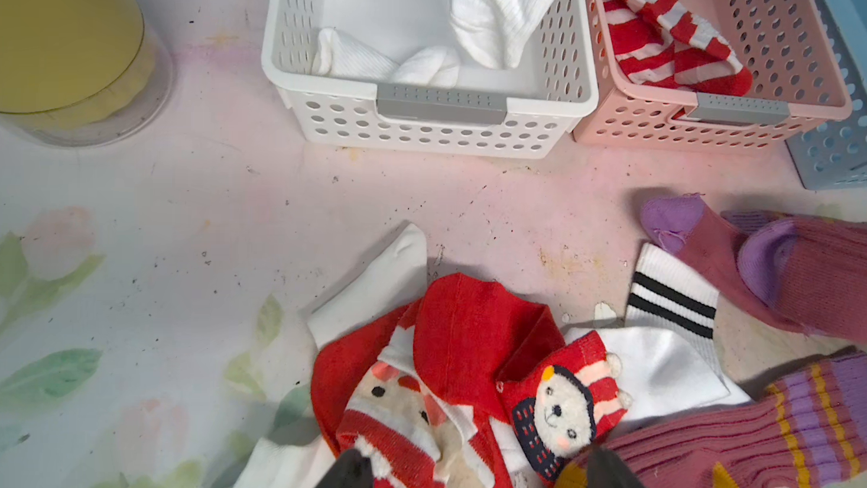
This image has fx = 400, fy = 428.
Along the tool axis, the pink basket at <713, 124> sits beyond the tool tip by 25.7 centimetres.
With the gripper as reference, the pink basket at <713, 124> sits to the right.
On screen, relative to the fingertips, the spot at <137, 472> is lower.
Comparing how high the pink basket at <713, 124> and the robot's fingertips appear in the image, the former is higher.
